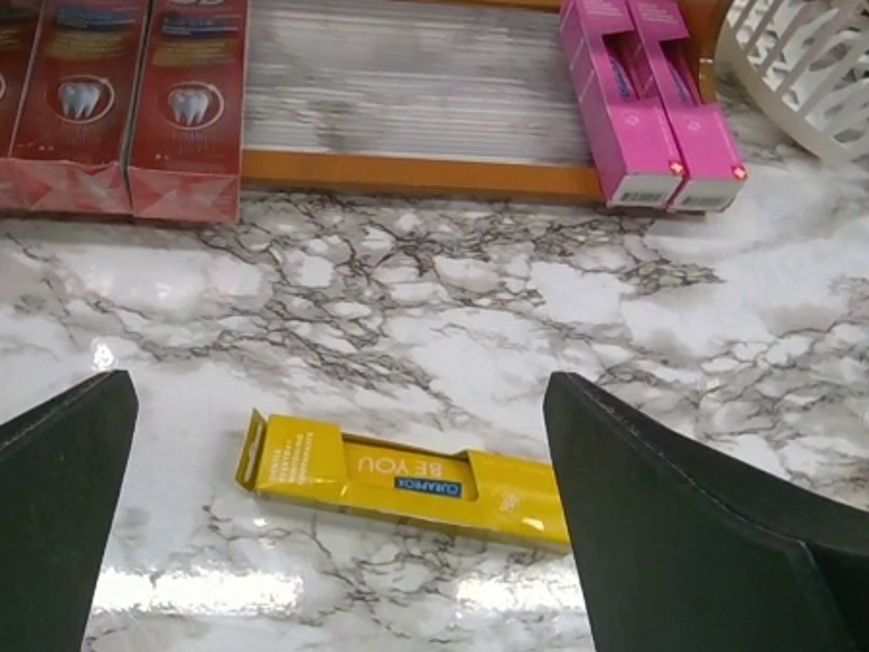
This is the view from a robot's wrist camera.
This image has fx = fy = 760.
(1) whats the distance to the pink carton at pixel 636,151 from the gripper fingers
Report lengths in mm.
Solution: 347
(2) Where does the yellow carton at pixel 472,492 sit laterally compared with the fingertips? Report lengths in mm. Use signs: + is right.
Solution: 57
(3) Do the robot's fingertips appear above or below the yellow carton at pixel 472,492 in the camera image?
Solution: above
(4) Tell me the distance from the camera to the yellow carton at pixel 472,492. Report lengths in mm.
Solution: 356
